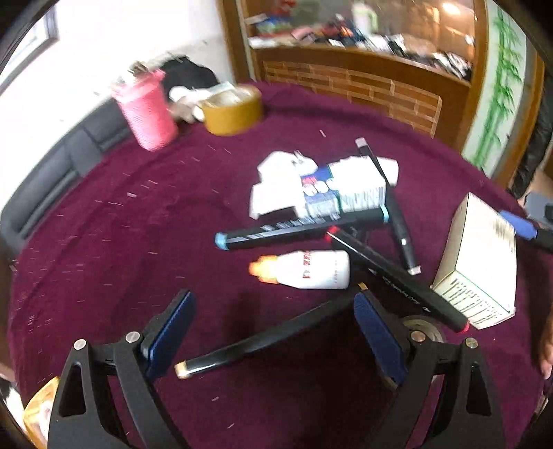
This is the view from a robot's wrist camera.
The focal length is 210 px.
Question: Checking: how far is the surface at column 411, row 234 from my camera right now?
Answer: about 0.170 m

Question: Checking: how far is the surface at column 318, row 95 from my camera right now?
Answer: about 0.362 m

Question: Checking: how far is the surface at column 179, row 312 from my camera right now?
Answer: about 0.087 m

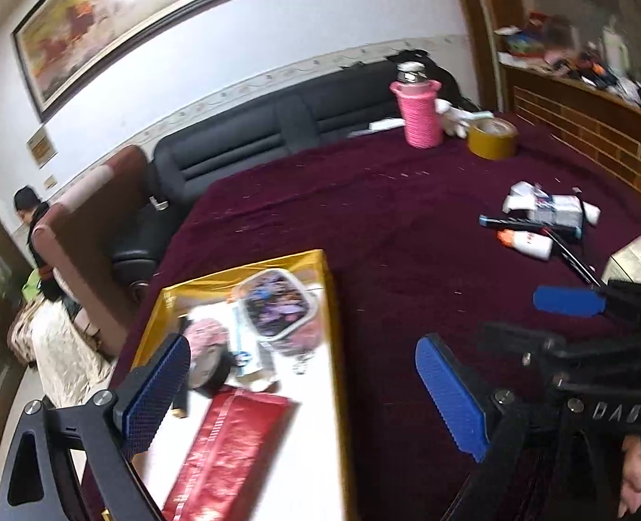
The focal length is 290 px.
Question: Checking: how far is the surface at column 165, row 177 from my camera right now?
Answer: about 1.438 m

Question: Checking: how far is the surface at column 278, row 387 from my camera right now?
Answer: about 0.251 m

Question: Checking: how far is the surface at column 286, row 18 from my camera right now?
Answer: about 1.201 m

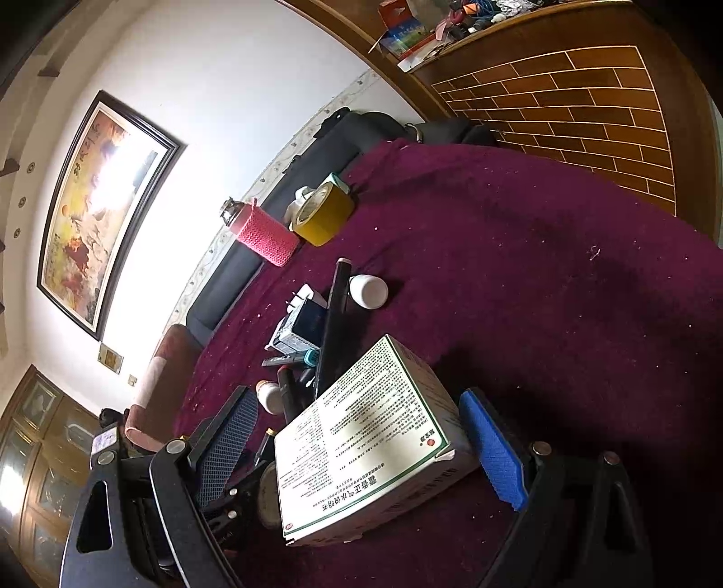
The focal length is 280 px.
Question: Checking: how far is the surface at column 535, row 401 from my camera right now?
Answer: about 0.101 m

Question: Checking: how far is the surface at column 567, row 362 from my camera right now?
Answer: about 0.097 m

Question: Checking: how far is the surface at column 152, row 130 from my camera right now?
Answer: about 1.103 m

